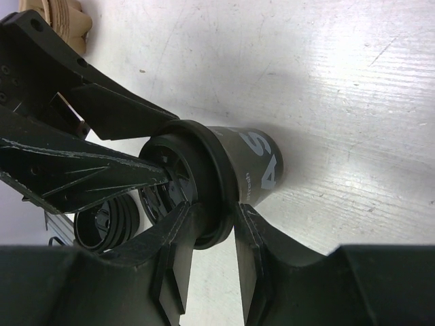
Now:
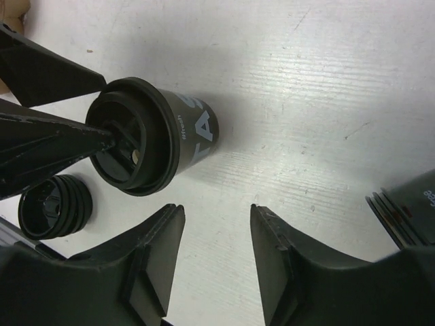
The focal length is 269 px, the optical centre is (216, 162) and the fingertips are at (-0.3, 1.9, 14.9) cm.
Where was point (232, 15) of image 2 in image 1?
[294, 42]
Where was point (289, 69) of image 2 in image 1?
[361, 110]
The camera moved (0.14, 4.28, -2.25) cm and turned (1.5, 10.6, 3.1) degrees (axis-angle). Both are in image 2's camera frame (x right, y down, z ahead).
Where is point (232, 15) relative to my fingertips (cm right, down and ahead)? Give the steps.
In image 1: (294, 42)
Lens distortion: small
Without the rotation = (294, 42) rotated by (-1.5, -10.6, -3.1) degrees = (236, 52)
Shift in y = 52 - 15 = 37 px
Pixels from centre = 52 - 162 = -110 px
Depth = (focal length × move down - pixels from centre × move ahead) / shift = (269 × 4.28 - (-110) × (-2.25)) / 37 = (1151.32 - 247.5) / 37 = 903.82 / 37 = 24.4 cm
Right of the camera ≈ 1.5 cm
Down from the camera ≈ -13.5 cm
From the fingertips = (right, down, depth) - fingertips = (1.5, -13.5, 24.4) - (-0.3, 1.9, 14.9) = (1.8, -15.4, 9.5) cm
If I closed now, would that point be between the fingertips? no
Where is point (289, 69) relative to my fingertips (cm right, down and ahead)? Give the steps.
In image 1: (361, 110)
Lens distortion: small
Without the rotation = (361, 110) rotated by (-1.5, -10.6, -3.1) degrees = (299, 115)
Shift in y = 115 - 69 = 46 px
Pixels from centre = 115 - 162 = -47 px
Depth = (focal length × move down - pixels from centre × move ahead) / shift = (269 × 4.28 - (-47) × (-2.25)) / 46 = (1151.32 - 105.75) / 46 = 1045.57 / 46 = 22.7 cm
Right of the camera ≈ 6.3 cm
Down from the camera ≈ -7.8 cm
From the fingertips = (right, down, depth) - fingertips = (6.3, -7.8, 22.7) - (-0.3, 1.9, 14.9) = (6.6, -9.7, 7.8) cm
If I closed now, would that point be between the fingertips? no
